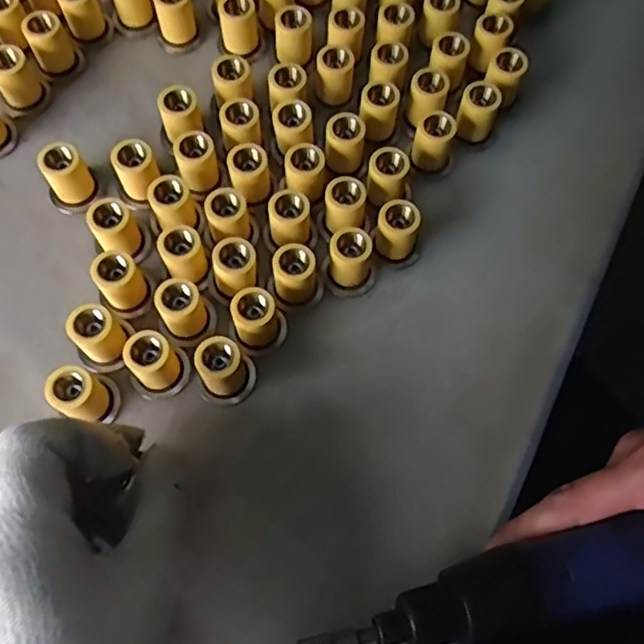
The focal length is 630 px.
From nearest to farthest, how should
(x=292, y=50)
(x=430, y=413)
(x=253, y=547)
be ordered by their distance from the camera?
(x=253, y=547) → (x=430, y=413) → (x=292, y=50)

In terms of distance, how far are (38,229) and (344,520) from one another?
0.234m

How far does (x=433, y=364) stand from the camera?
13.02 inches

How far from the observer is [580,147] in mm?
406

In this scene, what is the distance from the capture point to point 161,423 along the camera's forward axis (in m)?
0.316

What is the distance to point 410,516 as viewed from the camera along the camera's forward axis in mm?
305

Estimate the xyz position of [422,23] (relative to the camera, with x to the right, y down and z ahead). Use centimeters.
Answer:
(6.5, -19.2, 40.9)

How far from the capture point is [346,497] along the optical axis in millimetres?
307

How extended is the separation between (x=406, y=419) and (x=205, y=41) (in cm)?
27.8

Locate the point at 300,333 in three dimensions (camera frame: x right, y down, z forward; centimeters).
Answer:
(-1.2, 0.6, 34.4)

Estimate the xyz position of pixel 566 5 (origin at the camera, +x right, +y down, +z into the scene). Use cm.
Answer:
(16.7, -21.6, 43.3)

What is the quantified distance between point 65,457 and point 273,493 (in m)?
0.107

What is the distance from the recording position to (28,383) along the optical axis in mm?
331

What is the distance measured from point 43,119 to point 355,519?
0.303m

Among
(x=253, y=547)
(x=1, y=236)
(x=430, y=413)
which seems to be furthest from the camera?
(x=1, y=236)

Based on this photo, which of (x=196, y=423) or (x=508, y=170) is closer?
(x=196, y=423)

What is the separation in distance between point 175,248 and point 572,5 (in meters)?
0.324

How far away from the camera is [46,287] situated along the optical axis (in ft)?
1.146

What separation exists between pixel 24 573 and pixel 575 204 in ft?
1.135

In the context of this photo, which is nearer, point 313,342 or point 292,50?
point 313,342

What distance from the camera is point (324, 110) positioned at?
1.320 feet

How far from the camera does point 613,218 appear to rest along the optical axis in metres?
0.383

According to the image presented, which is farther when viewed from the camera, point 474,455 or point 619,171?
point 619,171
